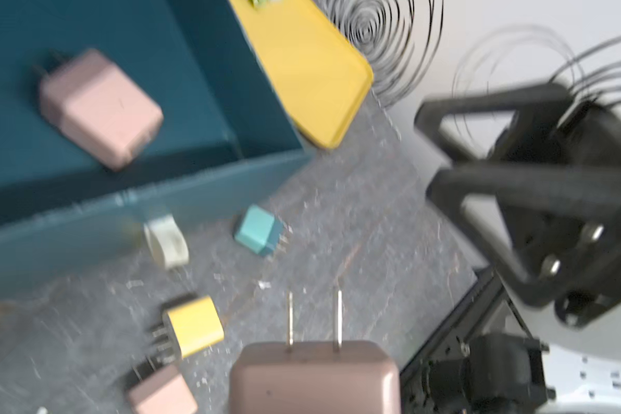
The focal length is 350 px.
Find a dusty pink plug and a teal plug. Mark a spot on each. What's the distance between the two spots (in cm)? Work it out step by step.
Dusty pink plug: pixel (91, 101), depth ≈ 18.1 cm
Teal plug: pixel (261, 229), depth ≈ 40.1 cm
Offset in the image plane ≈ 7.7 cm
Depth offset = 40.1 - 18.1 = 22.0 cm
Straight-line distance = √(offset in the image plane² + depth offset²) = √(7.7² + 22.0²) = 23.3 cm
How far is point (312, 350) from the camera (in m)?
0.09
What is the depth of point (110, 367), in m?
0.30
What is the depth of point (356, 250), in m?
0.51
